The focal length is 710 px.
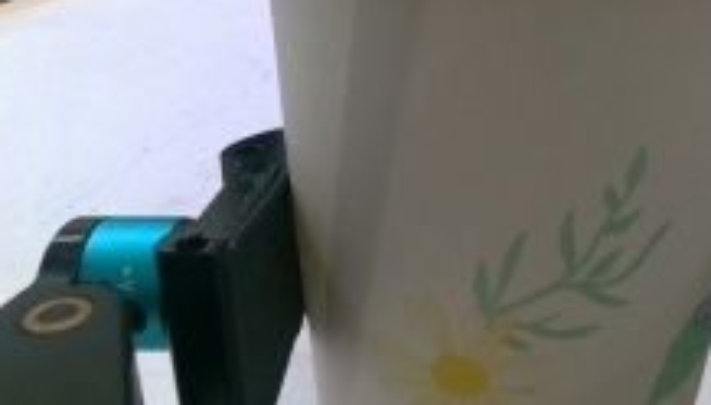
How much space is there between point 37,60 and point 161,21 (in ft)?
0.28

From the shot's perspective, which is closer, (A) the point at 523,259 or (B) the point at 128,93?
(A) the point at 523,259

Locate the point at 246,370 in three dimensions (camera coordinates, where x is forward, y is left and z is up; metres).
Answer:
(0.080, 0.012, -0.018)

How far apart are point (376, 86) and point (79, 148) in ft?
0.97

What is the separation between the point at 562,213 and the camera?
6.4 centimetres

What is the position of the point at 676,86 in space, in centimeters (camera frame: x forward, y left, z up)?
(6.0, -2.9, 1.0)

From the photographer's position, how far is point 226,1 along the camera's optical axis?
511mm

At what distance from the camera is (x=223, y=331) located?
77 mm

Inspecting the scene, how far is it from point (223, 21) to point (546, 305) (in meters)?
0.44

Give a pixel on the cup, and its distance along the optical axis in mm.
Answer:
(520, 236), 66 mm

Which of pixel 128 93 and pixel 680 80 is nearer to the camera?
pixel 680 80

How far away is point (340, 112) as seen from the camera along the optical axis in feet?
0.23

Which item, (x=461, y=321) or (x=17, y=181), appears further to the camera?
(x=17, y=181)

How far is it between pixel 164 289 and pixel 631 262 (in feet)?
0.15

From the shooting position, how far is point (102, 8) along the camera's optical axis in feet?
1.62

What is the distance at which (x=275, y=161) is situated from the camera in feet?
0.30

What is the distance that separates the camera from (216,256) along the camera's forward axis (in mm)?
73

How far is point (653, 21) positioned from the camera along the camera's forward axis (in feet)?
0.19
